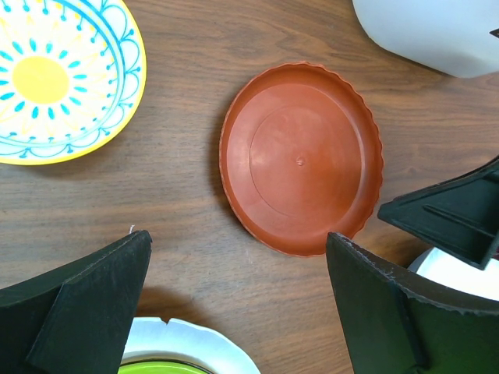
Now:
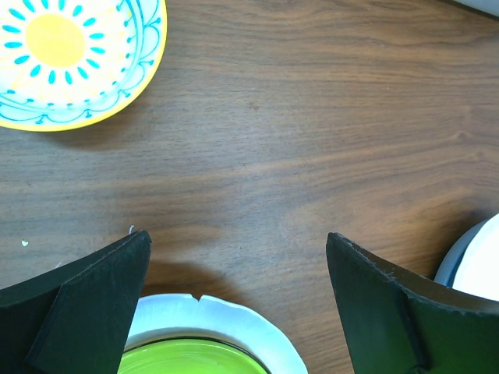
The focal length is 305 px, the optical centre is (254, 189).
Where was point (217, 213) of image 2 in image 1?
[188, 239]
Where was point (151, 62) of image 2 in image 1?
[130, 105]
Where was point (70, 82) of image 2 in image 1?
[52, 118]
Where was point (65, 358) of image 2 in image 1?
on the gripper
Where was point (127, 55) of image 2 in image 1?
[108, 95]
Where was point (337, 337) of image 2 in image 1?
[301, 359]
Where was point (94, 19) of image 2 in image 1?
[79, 62]
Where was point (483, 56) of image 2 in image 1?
[426, 102]
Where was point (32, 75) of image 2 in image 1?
[16, 110]
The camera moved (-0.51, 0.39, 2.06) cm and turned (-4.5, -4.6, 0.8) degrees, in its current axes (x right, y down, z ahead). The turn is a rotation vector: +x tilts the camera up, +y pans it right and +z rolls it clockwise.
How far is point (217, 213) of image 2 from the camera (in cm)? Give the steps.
Match in image 1: (188, 239)
Lens distortion: small
Corrected for the turn = (188, 239) rotated by (4.5, 4.6, -0.8) degrees = (214, 215)
Disparity in x = 214 - 217 = -3 px, too small to triangulate
Depth by eye ~ 23.0 cm
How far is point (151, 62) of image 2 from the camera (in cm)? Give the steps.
Match in image 1: (130, 105)
Lens distortion: small
Corrected for the turn = (130, 105) rotated by (4.5, 4.6, -0.8) degrees = (154, 83)
Disparity in y = 83 - 62 = 21 px
Pixels from centre = 83 - 189 = -106 px
Depth = (focal length * move down - pixels from centre * move ahead) / disparity = (305 * 0.39 - (-106) * 2.06) / 21 = (118.95 - (-218.36)) / 21 = 337.31 / 21 = 16.1 cm
